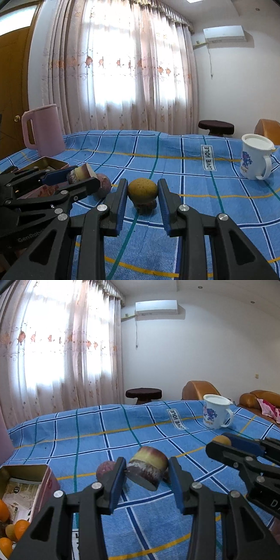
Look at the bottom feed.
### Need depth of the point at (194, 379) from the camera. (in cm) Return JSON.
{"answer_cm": 226.6}

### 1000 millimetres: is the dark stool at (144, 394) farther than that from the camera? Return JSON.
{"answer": true}

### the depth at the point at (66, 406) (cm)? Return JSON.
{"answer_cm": 126.7}

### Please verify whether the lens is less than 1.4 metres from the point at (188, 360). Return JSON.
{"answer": false}

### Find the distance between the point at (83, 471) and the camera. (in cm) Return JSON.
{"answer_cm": 22.9}

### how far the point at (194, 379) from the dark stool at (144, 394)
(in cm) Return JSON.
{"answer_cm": 105.3}

